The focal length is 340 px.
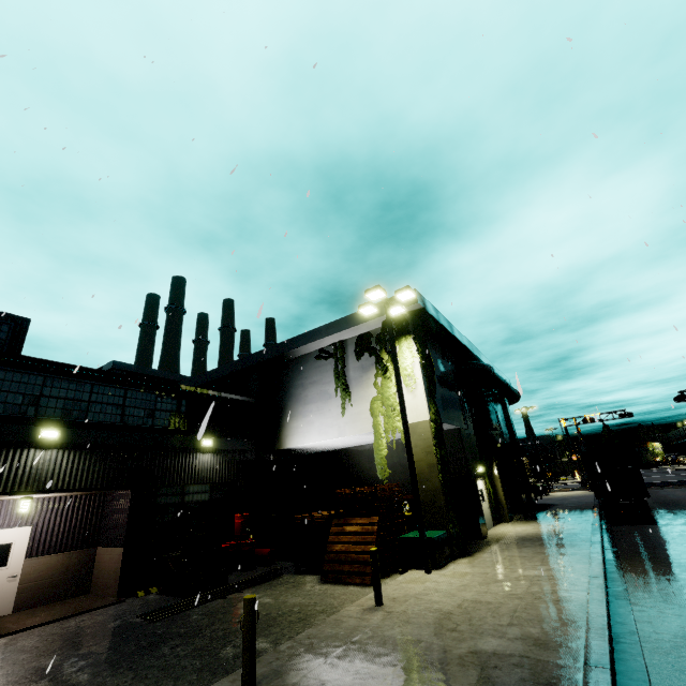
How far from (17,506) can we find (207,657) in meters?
9.82

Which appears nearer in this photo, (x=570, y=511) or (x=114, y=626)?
(x=114, y=626)

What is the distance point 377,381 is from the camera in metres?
16.4

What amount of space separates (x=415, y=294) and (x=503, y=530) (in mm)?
13086

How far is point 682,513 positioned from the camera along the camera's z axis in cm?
1886

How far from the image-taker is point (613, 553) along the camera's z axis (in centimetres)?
1178

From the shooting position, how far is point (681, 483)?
1353 inches

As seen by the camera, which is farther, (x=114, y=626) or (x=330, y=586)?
(x=330, y=586)

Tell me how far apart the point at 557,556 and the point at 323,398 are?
11330 mm

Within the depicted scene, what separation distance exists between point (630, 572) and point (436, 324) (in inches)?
444

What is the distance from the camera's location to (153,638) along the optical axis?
26.3 feet

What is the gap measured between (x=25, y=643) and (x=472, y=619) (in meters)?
10.7

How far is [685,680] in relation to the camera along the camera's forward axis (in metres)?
4.93

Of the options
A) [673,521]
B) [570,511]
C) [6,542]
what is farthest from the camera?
[570,511]

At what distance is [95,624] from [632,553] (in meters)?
17.0

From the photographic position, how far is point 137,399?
14195 millimetres

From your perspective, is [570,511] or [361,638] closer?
[361,638]

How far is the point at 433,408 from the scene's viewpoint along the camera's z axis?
14.5 m

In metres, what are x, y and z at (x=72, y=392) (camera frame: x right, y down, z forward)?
(-9.78, 1.80, 12.40)

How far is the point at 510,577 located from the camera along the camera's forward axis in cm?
956

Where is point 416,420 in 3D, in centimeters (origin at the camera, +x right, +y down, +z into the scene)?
(305, 323, 1426)

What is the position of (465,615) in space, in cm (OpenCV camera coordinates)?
(258, 574, 722)

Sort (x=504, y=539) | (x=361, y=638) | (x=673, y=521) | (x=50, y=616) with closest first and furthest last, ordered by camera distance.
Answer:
(x=361, y=638) < (x=50, y=616) < (x=504, y=539) < (x=673, y=521)
